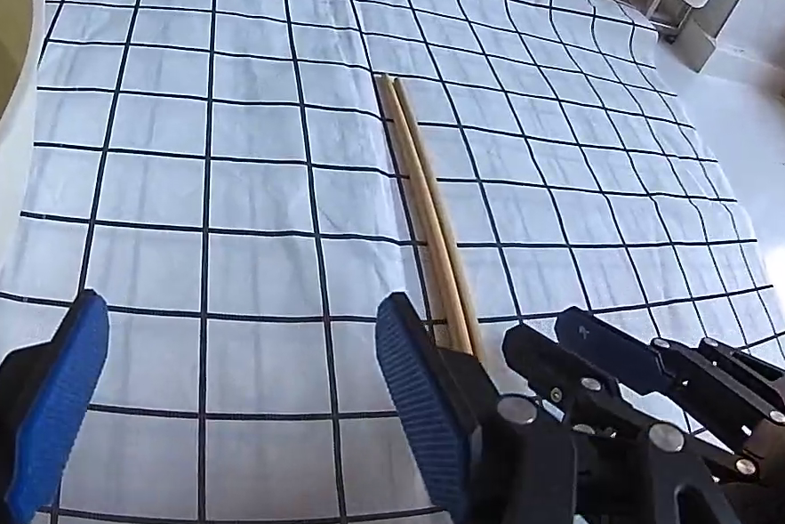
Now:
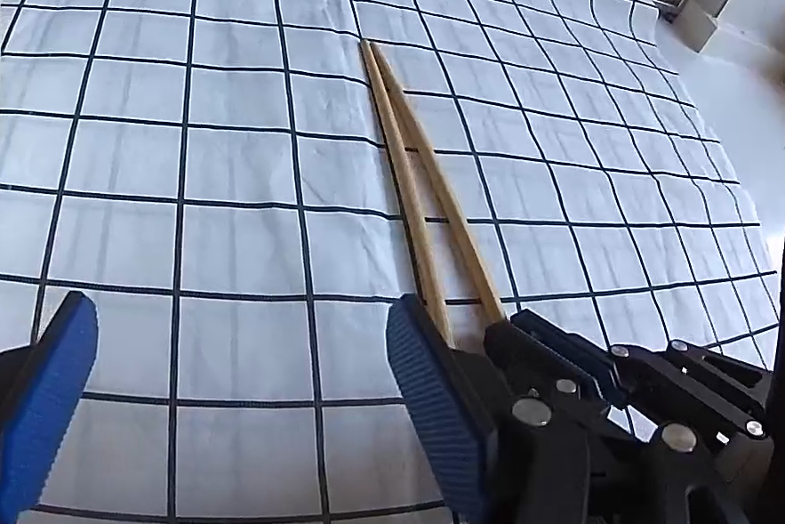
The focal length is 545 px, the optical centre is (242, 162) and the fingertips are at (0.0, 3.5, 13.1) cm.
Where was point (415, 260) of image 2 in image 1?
[424, 283]
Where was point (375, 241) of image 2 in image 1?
[387, 266]
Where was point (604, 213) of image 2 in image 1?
[603, 234]
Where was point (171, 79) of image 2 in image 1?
[193, 113]
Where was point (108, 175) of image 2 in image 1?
[136, 205]
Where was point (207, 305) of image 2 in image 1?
[232, 327]
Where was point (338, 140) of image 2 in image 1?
[350, 170]
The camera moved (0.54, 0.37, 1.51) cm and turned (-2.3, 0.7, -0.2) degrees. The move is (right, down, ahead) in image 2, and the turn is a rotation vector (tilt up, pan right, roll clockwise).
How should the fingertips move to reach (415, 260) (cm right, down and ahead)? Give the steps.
Same point in image 1: (424, 283)
Lens distortion: small
With the camera's turn undone = (424, 283) rotated by (2.3, -0.7, 0.2) degrees = (415, 260)
Parallax in x = 415 - 415 = 0 px, too small to triangulate
Depth by eye ~ 20.7 cm
Right of the camera ~ 6.9 cm
Down from the camera ~ 3.9 cm
From the fingertips = (right, down, depth) - fingertips = (6.9, 3.9, 20.7) - (0.0, 3.5, 13.1) = (6.9, 0.4, 7.6) cm
Is that point where the fingertips would close? no
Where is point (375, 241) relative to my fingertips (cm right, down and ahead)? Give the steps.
Same point in image 1: (387, 266)
Lens distortion: small
With the camera's turn undone = (387, 266) rotated by (2.3, -0.7, 0.2) degrees = (379, 244)
Parallax in x = 379 - 375 = 4 px, too small to triangulate
Depth by eye ~ 20.9 cm
Right of the camera ~ 5.3 cm
Down from the camera ~ 3.1 cm
From the fingertips = (right, down, depth) - fingertips = (5.3, 3.1, 20.9) - (0.0, 3.5, 13.1) = (5.3, -0.4, 7.8) cm
Is that point where the fingertips would close? no
